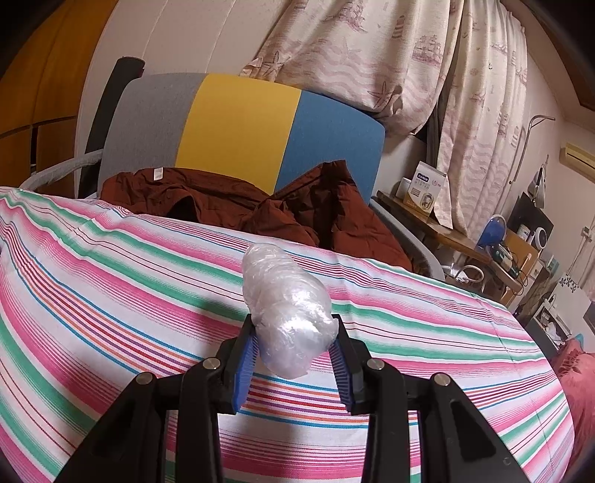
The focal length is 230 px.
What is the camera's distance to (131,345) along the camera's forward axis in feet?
0.403

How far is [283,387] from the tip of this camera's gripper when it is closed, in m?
0.055

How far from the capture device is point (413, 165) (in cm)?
109.7

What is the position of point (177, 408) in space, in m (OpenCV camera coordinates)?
(-0.042, 0.054, 0.062)

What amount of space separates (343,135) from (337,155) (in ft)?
0.292

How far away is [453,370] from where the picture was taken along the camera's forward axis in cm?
18.9

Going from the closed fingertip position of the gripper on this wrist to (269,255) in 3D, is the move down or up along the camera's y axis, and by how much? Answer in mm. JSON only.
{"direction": "up", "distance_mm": 39}

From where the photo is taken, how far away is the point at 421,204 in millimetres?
957

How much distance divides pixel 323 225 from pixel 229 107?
0.539m

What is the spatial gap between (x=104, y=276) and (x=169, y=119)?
756 mm

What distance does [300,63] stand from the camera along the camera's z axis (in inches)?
27.13

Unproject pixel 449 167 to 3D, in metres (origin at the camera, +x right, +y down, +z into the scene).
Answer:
(0.818, -0.484, 0.912)

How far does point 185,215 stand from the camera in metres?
0.587

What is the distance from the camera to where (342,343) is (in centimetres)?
9.2

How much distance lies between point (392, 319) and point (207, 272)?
21.0cm

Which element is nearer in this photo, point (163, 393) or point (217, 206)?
point (163, 393)

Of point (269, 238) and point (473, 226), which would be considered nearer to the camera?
point (269, 238)

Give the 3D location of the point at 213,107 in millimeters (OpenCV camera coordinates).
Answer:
(-280, -543, 645)

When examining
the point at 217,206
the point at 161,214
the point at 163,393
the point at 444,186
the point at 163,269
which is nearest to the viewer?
the point at 163,393

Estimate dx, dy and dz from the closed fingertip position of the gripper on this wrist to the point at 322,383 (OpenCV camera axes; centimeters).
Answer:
(2.2, 5.7, 2.4)

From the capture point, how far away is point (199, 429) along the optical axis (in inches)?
1.80

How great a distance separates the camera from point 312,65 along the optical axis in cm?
67.7

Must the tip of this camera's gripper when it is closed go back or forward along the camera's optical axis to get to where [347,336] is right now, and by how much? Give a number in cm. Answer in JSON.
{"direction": "back", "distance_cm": 3.2}

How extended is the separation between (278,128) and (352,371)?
2.658ft

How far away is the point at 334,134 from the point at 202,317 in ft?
2.640

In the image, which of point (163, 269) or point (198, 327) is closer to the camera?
point (198, 327)

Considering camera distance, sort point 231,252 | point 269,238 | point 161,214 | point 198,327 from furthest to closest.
point 161,214
point 269,238
point 231,252
point 198,327
